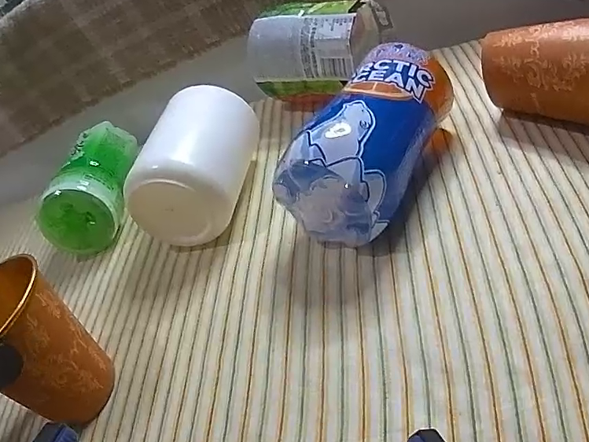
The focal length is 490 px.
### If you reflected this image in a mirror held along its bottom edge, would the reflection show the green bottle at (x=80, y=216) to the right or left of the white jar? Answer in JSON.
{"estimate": "left"}

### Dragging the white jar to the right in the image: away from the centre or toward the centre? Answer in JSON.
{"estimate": "toward the centre"}

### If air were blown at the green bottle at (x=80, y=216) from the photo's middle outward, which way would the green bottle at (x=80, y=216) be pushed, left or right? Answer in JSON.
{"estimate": "left"}

